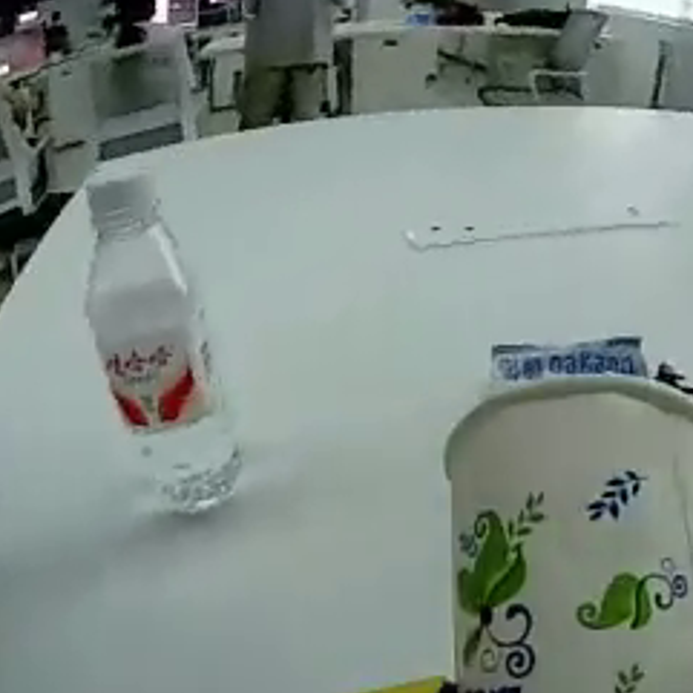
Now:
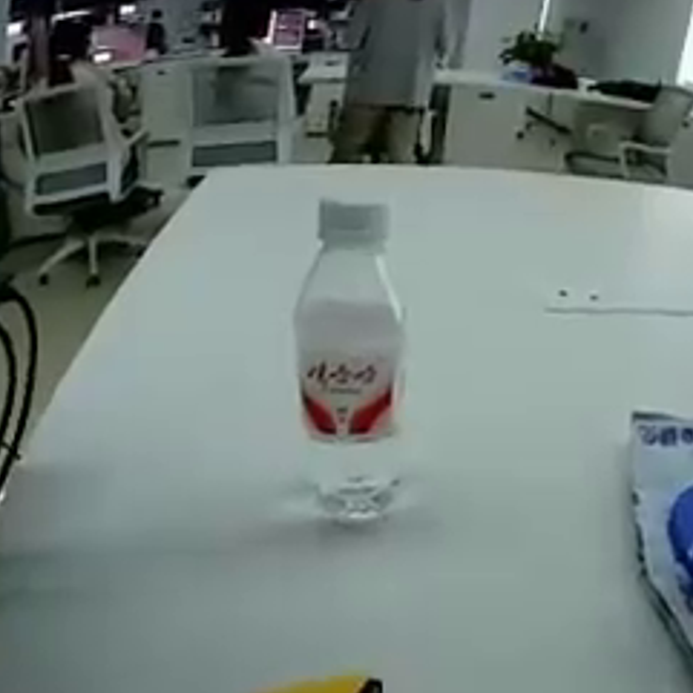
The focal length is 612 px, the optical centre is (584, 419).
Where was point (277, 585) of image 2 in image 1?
[136, 587]
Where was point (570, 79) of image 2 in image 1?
[475, 14]
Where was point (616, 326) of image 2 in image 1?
[494, 256]
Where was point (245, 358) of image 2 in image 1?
hidden
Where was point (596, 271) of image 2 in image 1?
[478, 202]
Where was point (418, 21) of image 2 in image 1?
out of view
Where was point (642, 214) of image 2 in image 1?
[536, 137]
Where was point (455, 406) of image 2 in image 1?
[313, 368]
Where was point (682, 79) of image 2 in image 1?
[592, 1]
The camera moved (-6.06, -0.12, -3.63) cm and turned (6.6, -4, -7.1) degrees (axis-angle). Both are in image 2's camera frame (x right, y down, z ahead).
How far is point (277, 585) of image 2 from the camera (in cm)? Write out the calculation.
Same point in image 1: (136, 587)
Lens distortion: too large to triangulate
Depth ≈ 28.0 cm
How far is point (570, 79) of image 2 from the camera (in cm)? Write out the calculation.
Same point in image 1: (475, 14)
Lens distortion: too large to triangulate
Depth ≈ 341.7 cm
